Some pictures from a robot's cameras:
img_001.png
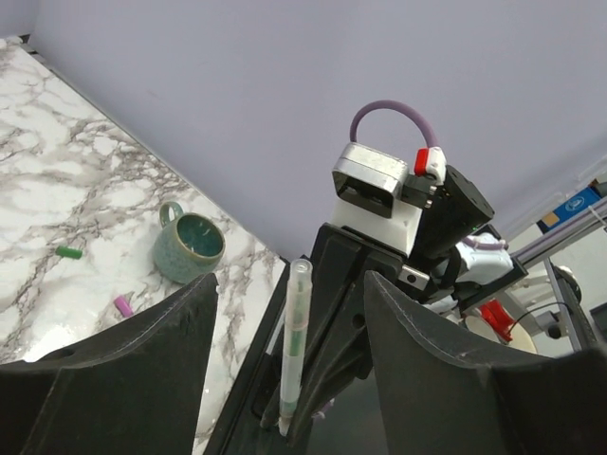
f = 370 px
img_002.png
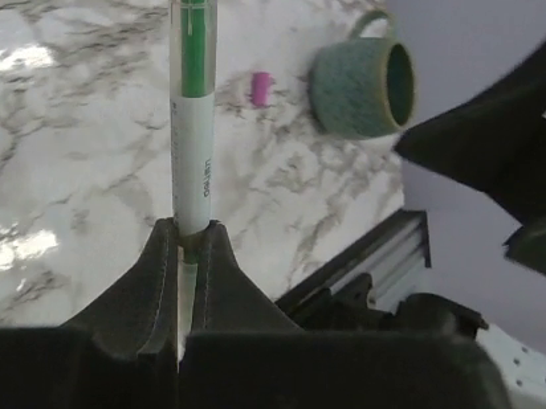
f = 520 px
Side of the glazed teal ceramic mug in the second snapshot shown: right.
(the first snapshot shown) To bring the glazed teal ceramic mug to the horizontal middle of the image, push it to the right.
